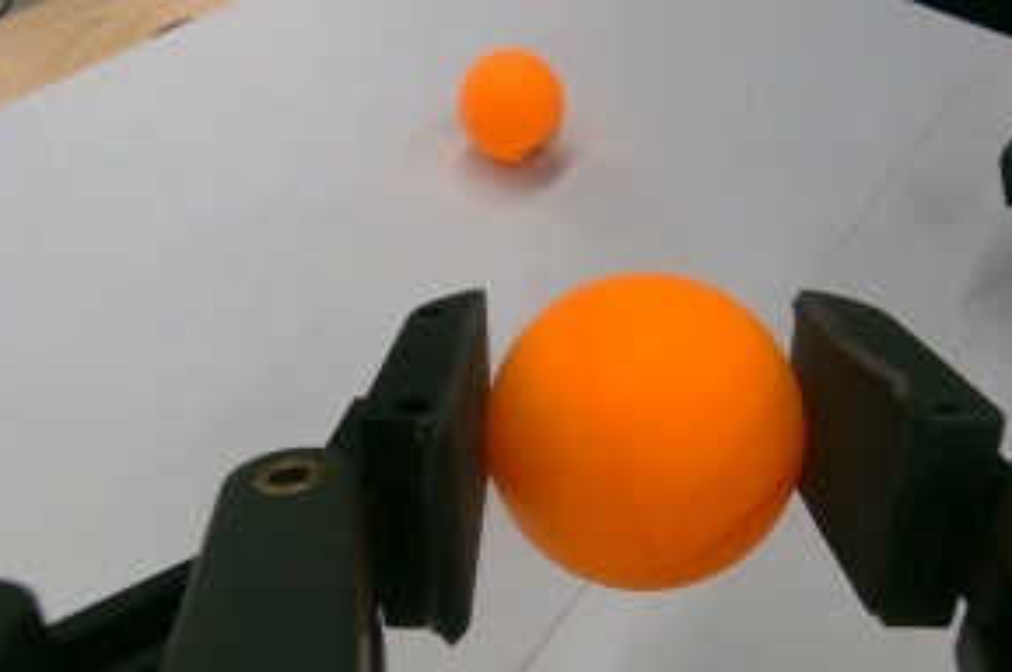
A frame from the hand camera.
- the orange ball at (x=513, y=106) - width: 3.8 cm
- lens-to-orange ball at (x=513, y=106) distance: 27.6 cm
